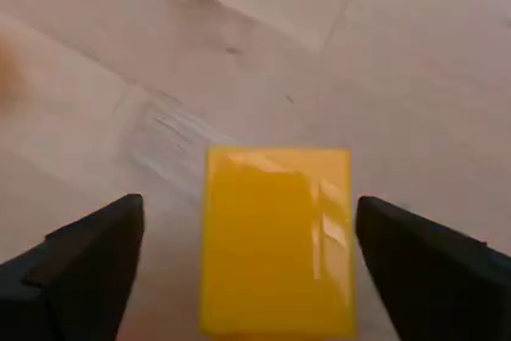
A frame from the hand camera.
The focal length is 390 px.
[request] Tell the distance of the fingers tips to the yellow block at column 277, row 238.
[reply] 25 mm
